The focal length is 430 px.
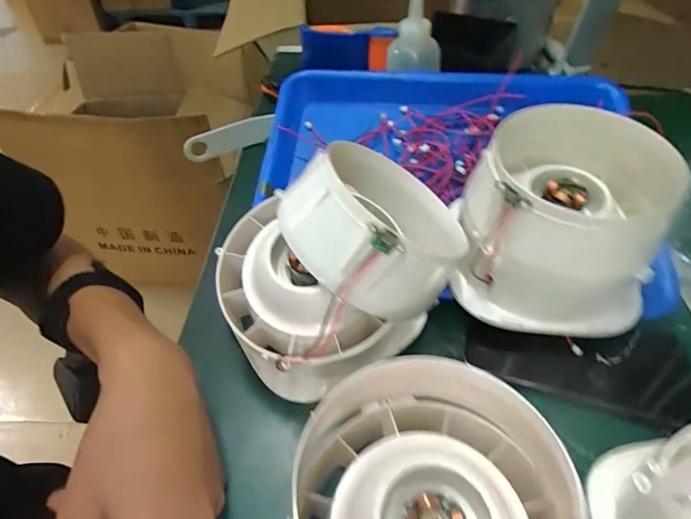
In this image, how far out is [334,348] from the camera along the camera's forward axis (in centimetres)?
26.6

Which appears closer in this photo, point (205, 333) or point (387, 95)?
point (205, 333)

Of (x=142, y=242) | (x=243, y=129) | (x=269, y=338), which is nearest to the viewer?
(x=269, y=338)

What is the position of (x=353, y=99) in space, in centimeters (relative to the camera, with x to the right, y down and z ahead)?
(0.8, -16.9, 46.2)

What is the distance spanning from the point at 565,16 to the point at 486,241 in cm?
48.3

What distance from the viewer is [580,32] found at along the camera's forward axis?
1.812 ft

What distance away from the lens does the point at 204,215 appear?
1.094 metres

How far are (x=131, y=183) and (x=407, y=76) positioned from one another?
812mm

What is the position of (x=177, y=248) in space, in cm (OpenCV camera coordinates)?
(-45.8, -2.9, 117.6)

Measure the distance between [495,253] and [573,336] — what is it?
87 mm

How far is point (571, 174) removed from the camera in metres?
0.301

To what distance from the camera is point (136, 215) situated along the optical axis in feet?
3.583

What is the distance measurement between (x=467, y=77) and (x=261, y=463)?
396 mm

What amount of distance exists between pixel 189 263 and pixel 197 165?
342mm

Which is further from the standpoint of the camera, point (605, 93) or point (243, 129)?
point (243, 129)

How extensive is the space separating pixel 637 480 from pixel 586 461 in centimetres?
4.9

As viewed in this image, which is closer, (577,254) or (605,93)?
(577,254)

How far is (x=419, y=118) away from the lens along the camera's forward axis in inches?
17.38

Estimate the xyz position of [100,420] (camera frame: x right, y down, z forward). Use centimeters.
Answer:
(-12.5, 8.2, 21.9)

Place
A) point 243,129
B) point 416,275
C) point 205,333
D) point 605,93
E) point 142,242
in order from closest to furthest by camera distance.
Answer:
point 416,275, point 205,333, point 605,93, point 243,129, point 142,242

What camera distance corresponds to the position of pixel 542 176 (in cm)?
30.6

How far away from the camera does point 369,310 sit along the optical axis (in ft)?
0.844

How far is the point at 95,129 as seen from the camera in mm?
902
